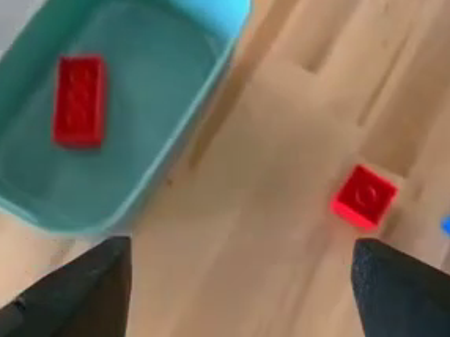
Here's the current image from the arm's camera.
Give your best guess for how wide the red block at (81, 92) is. Answer in m. A rough figure will do. Digits only.
0.04
What's the camera depth reading for the teal bin at (154, 18)? Answer in m. A rough figure will do. Digits only.
0.40
how far is the red block at (81, 92) from the teal bin at (154, 18) in real life
Answer in m. A rough figure will do. Digits only.
0.09
